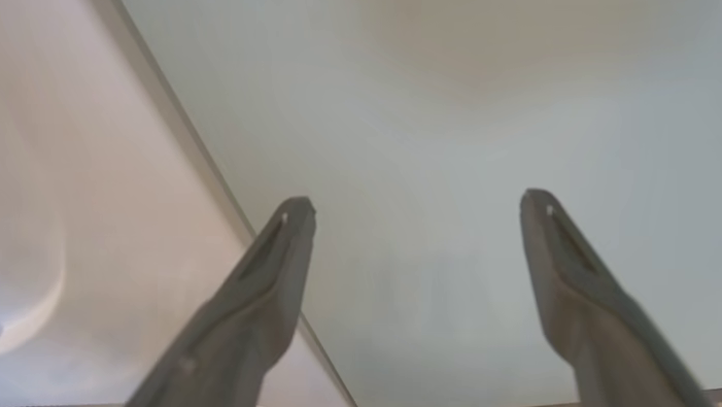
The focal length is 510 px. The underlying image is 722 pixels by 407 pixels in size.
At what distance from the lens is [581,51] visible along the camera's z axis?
0.188m

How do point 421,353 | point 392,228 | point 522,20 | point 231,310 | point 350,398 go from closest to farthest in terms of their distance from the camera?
point 231,310, point 522,20, point 392,228, point 421,353, point 350,398

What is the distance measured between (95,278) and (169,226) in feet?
0.242

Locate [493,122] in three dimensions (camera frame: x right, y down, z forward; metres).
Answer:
(0.059, -0.035, 0.216)

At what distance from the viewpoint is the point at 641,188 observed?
0.239 meters

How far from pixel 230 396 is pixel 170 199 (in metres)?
0.209

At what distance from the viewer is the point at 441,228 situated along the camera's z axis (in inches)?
10.62

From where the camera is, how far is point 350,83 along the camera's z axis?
20.8cm

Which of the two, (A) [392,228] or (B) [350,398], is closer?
(A) [392,228]

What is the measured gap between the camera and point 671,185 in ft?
0.776

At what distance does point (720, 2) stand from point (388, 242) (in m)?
0.192

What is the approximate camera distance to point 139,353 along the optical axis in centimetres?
38.1

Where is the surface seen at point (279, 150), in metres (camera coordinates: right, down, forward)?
(-0.038, -0.024, 0.237)

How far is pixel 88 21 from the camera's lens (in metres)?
0.196

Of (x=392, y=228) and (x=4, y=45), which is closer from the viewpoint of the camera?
(x=4, y=45)

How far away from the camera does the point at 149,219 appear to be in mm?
276

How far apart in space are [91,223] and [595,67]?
0.859ft

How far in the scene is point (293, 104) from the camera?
218 mm

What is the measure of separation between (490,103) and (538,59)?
0.092 ft

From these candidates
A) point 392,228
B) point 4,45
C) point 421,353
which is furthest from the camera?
point 421,353

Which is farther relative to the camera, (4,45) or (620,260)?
(620,260)

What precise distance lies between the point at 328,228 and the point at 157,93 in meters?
0.107

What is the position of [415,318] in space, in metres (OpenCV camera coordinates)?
(0.035, 0.075, 0.333)
